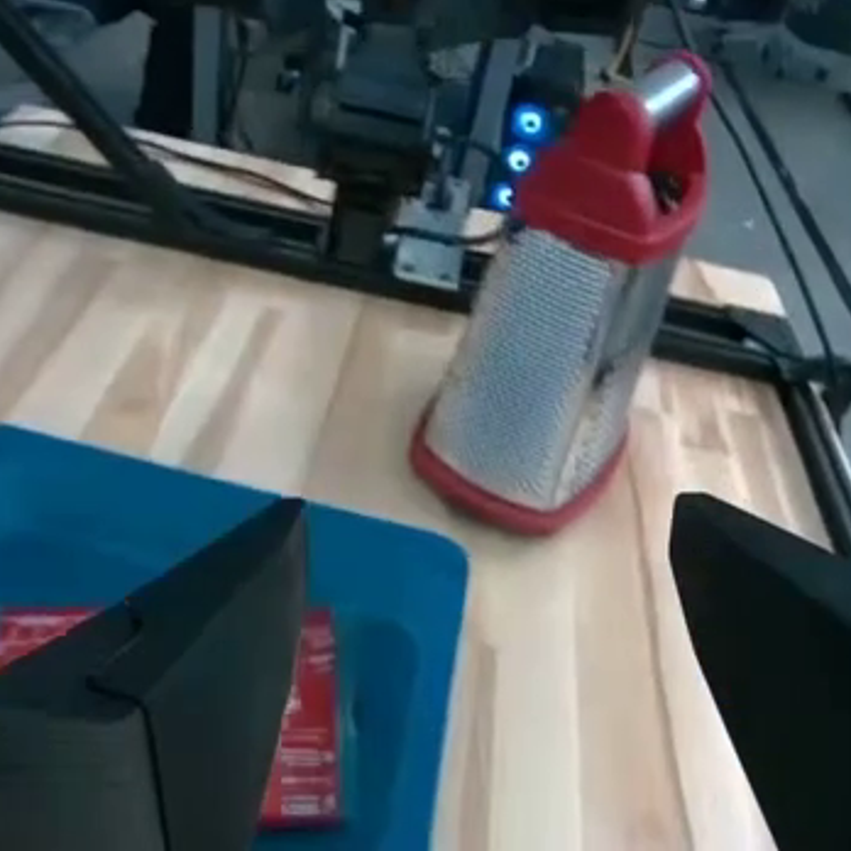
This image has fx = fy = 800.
- Please estimate how far the red-topped steel box grater lies ahead of the gripper tips along its pointing axis. Use a full sentence.
- In the pointing direction, the distance still to close between the jaws and the red-topped steel box grater is 11.6 inches.
- how far sideways is the red-topped steel box grater from the tool tip
Use a full sentence.
- The side-to-side move that centers the gripper on the red-topped steel box grater is 2.2 inches to the right.
